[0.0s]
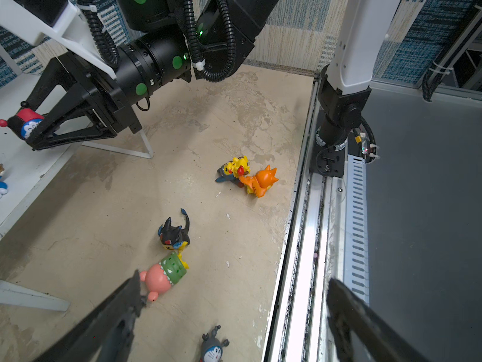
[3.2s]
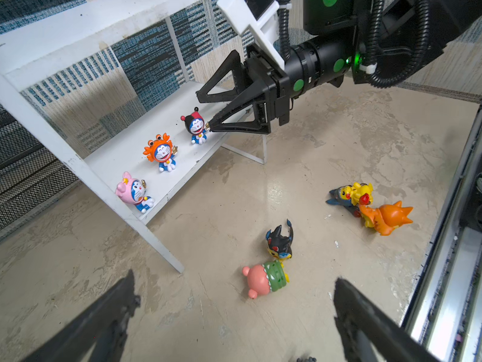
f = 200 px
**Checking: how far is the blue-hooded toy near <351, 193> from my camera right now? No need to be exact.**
37 centimetres

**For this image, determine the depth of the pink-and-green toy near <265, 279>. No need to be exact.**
31 centimetres

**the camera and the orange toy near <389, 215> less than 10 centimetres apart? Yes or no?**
no

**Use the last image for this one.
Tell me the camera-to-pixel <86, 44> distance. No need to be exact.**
15 centimetres

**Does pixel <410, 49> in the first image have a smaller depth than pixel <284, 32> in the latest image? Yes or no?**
no

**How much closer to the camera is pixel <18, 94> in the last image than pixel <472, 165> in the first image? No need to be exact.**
34 centimetres

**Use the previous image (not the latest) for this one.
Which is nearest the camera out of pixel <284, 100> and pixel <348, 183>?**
pixel <348, 183>

